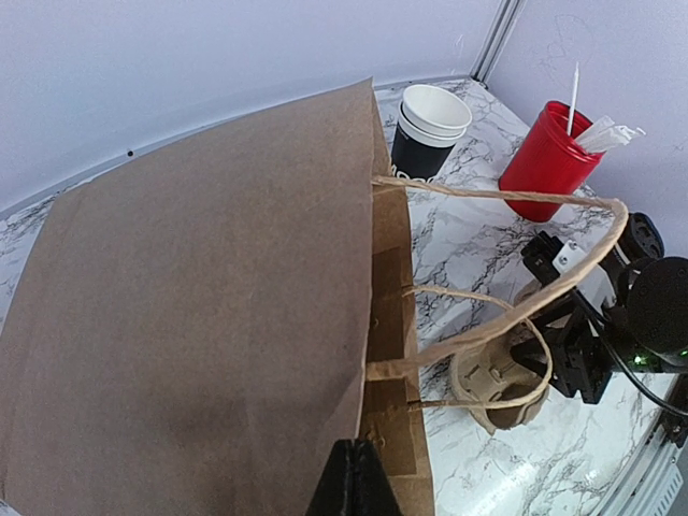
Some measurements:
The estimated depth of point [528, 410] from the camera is 30.1 centimetres.
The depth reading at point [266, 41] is 45.3 centimetres.
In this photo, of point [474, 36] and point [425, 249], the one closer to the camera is point [425, 249].
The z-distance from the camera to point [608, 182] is 59.6 centimetres.
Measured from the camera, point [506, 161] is 56.5 centimetres away.
